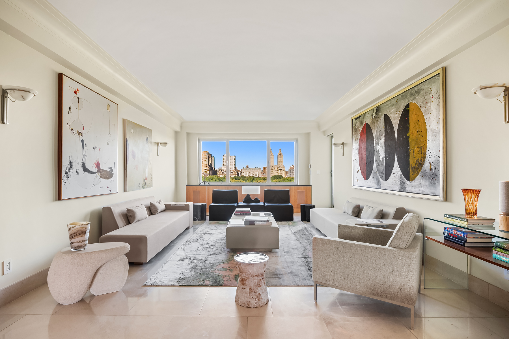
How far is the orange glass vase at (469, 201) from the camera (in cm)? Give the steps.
Edges: (471, 188), (471, 218)
Actual span ≈ 26.8 cm
Apparent span = 218 − 188 = 30 px
Focal length ≈ 260 px
Distance from the camera = focal length × actual span ÷ apparent span = 260 × 26.8 ÷ 30 = 232.3 cm
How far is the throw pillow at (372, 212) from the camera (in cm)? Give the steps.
Edges: (361, 212), (382, 212)
Actual span ≈ 33.1 cm
Apparent span = 382 − 361 = 21 px
Distance from the camera = focal length × actual span ÷ apparent span = 260 × 33.1 ÷ 21 = 409.8 cm
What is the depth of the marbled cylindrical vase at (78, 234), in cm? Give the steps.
Edges: (78, 221), (78, 250)
Actual span ≈ 27.7 cm
Apparent span = 250 − 221 = 29 px
Distance from the camera = focal length × actual span ÷ apparent span = 260 × 27.7 ÷ 29 = 248.3 cm
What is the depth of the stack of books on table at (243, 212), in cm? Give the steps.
Edges: (233, 212), (251, 212)
Actual span ≈ 34.1 cm
Apparent span = 251 − 233 = 18 px
Distance from the camera = focal length × actual span ÷ apparent span = 260 × 34.1 ÷ 18 = 492.6 cm
